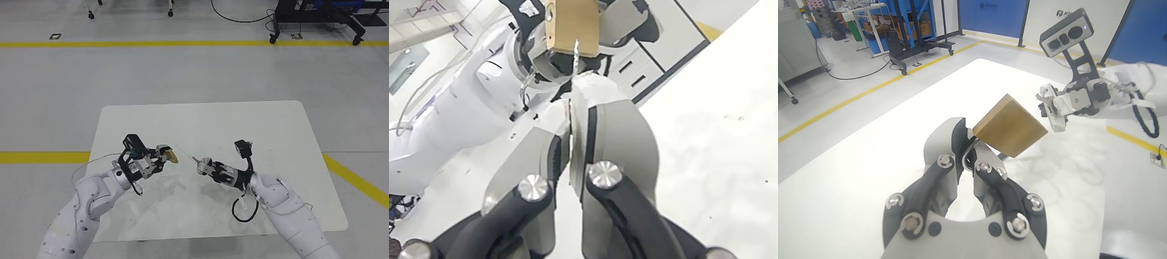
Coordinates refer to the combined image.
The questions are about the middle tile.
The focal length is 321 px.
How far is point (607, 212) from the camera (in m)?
0.09
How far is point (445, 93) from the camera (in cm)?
43.6
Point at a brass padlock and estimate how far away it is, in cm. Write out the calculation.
Location: (577, 12)
Opposite edges: (546, 16), (600, 16)
Size in the image = 600 − 546 = 54 px
Physical size ≈ 4.3 cm
Depth = focal length × physical size ÷ size in the image = 321 × 4.3 ÷ 54 = 25.6 cm
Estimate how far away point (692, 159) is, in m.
0.38
